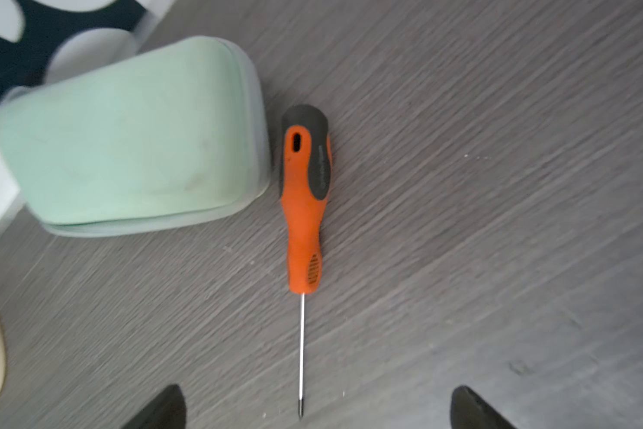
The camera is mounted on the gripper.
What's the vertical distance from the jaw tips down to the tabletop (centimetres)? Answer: Approx. 6.7 cm
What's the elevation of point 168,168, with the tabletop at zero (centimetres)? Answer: Approx. 4.5 cm
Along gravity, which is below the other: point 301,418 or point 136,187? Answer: Point 301,418
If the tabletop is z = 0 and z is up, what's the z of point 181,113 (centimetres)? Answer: Approx. 4.6 cm
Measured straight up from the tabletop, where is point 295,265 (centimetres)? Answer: Approx. 1.7 cm
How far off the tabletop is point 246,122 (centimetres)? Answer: Approx. 3.1 cm
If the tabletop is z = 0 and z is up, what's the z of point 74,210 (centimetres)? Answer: Approx. 3.9 cm
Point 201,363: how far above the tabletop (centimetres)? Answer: Approx. 0.0 cm
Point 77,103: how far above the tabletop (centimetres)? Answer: Approx. 4.5 cm
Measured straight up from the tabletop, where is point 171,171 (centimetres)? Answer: Approx. 4.4 cm
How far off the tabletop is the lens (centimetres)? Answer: Approx. 15.2 cm
